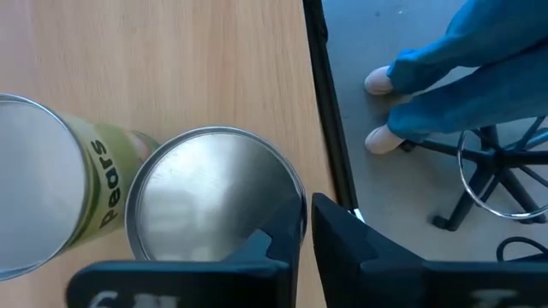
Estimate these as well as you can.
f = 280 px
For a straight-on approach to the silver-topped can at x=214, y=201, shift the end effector 3.3cm left and 0.5cm up.
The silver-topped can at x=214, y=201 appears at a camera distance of 10.2cm.
